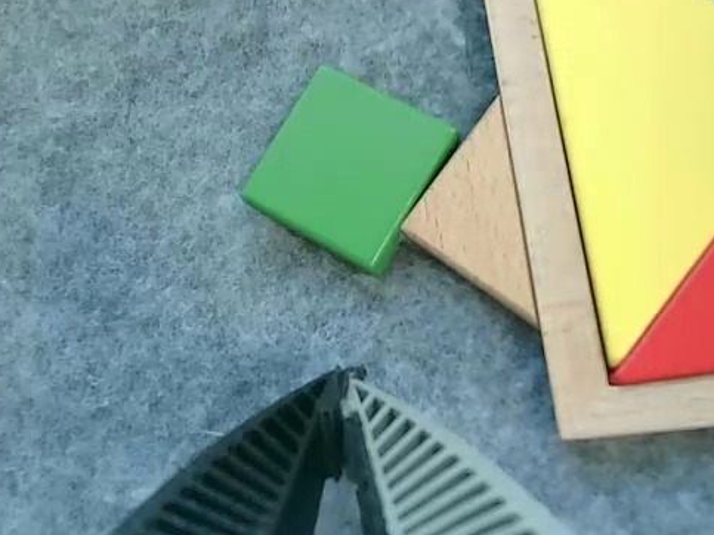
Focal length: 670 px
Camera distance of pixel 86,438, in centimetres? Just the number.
16

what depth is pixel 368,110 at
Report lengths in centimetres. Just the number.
15

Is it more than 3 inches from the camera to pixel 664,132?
Yes.

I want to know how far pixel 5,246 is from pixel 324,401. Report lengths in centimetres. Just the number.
11

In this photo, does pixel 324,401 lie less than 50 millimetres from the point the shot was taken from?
No.

